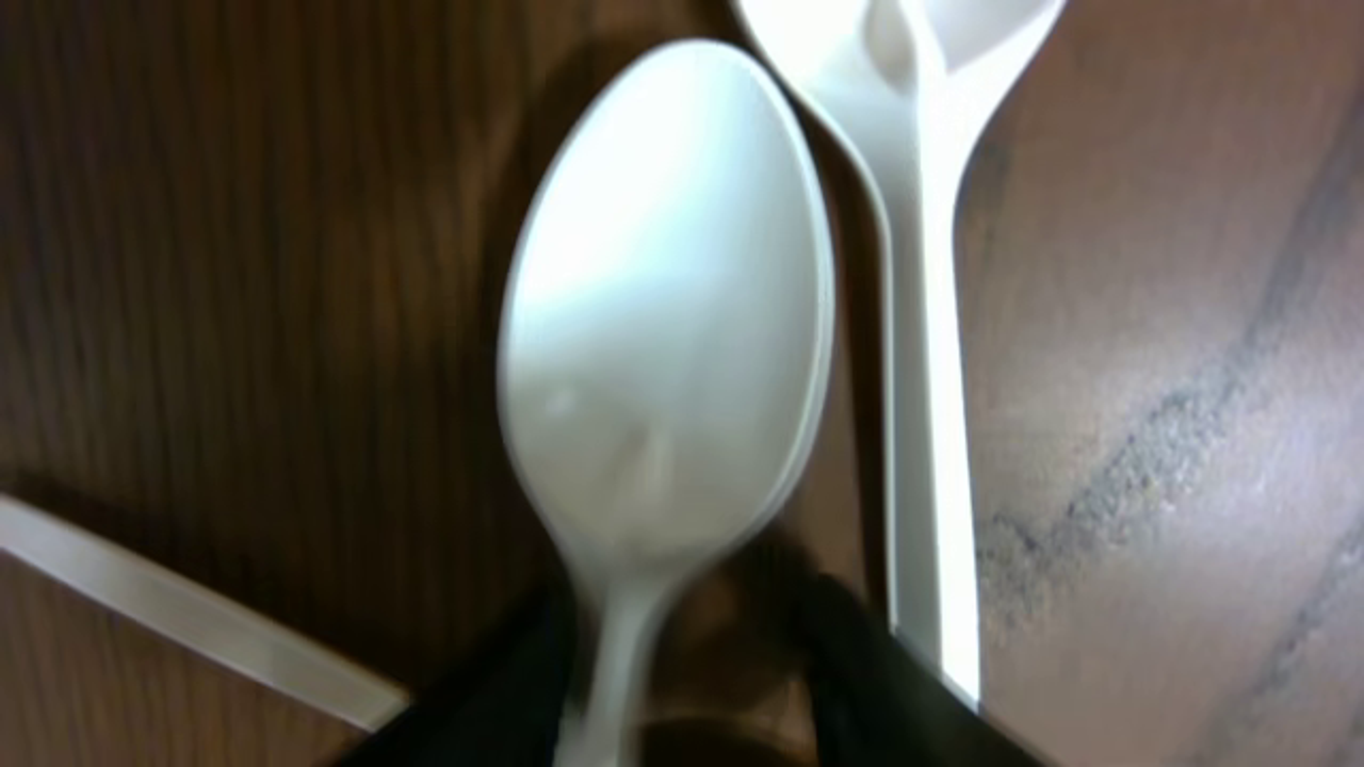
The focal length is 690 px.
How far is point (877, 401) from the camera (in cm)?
8.9
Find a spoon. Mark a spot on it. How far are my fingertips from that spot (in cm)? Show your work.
Where the fingertips would meet: at (674, 634), depth ≈ 9.5 cm
Spoon: at (666, 348), depth ≈ 8.2 cm
Ahead = object depth - fingertip depth = 8.2 - 9.5 = -1.3 cm
Right of the fingertips ≈ -0.1 cm
Down from the fingertips ≈ -3.9 cm
Total distance = sqrt(ahead^2 + right^2 + down^2) = sqrt((-1.3)^2 + (-0.1)^2 + (-3.9)^2) = 4.1 cm
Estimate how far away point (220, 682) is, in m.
0.11
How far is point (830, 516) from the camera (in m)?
0.09
